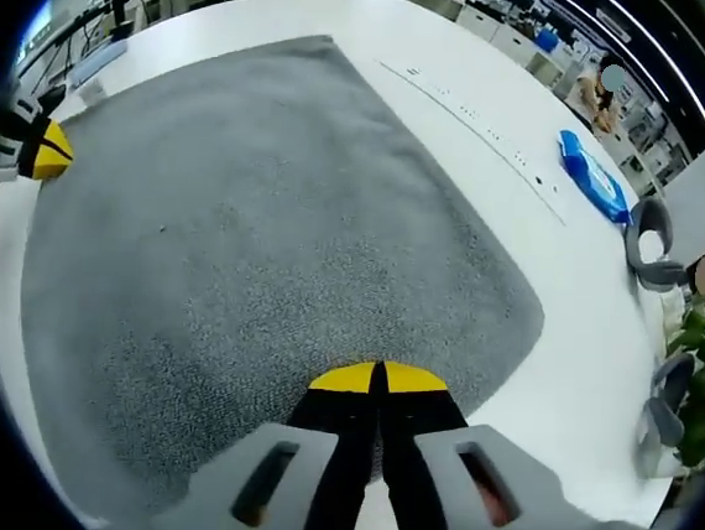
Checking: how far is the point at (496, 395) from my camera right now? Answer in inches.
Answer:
5.1
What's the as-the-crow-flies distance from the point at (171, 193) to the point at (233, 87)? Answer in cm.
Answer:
12.3
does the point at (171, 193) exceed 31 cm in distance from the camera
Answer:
Nope
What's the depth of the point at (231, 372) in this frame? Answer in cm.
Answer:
10.5
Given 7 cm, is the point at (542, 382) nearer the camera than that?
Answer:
Nope
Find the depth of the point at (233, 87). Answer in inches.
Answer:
6.9
